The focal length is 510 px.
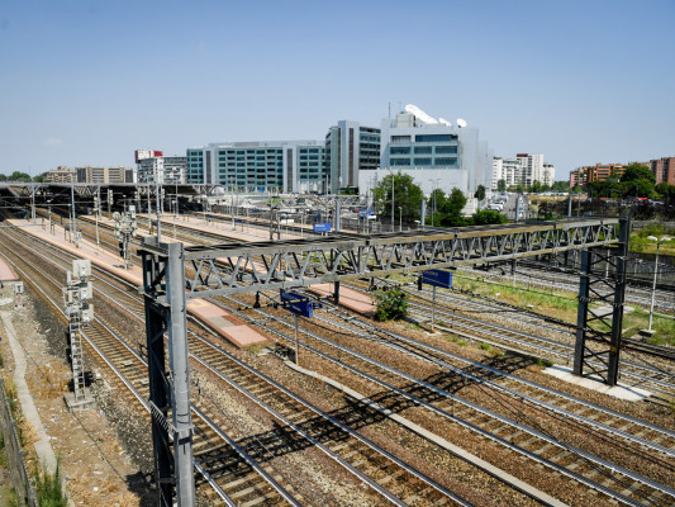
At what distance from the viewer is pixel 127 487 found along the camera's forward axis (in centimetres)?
1240

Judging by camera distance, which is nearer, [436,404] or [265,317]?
[436,404]

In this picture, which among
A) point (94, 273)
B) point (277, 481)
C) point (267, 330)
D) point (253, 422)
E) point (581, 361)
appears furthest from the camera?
point (94, 273)

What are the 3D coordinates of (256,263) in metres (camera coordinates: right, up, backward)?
(-5.95, -0.70, -36.91)

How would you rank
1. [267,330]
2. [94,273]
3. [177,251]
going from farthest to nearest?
1. [94,273]
2. [267,330]
3. [177,251]

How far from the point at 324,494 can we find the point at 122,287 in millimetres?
26873

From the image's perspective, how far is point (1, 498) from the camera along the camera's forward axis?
11841 millimetres

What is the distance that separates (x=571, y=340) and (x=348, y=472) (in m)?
16.1

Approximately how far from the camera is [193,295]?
10.1 m

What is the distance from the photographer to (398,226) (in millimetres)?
65995

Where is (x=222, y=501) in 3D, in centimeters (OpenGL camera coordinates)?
(-275, -589, -1196)

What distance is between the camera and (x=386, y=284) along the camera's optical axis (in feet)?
104

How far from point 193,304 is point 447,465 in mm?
19820

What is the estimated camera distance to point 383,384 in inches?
722

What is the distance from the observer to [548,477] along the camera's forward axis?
13026 mm

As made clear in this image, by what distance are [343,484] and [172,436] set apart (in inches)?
188

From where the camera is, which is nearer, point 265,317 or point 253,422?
point 253,422

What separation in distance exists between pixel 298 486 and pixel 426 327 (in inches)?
583

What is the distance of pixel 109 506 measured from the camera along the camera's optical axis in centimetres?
1166

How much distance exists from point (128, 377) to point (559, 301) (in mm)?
26313

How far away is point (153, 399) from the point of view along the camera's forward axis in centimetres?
1109

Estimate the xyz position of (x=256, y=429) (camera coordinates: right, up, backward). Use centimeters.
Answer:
(-245, -529, -1517)

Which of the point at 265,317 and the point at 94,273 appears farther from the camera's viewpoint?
the point at 94,273
